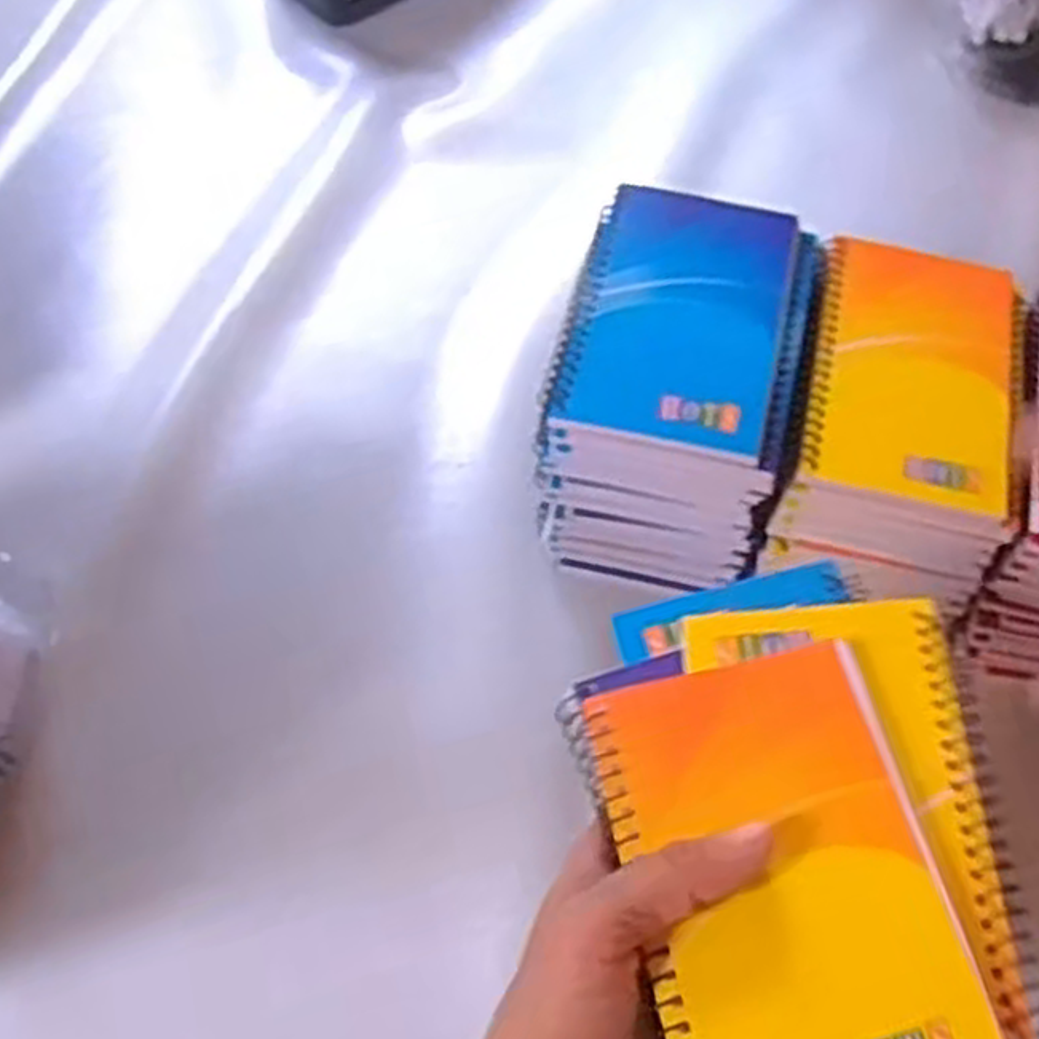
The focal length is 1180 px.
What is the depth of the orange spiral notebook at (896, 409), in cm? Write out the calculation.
Opposite edges: (835, 239), (1002, 538)
True size ≈ 14.4 cm
Apparent size = √((1002 − 835)² + (538 − 239)²) = 342 px
Depth = focal length × true size ÷ apparent size = 1180 × 14.4 ÷ 342 = 49.7 cm
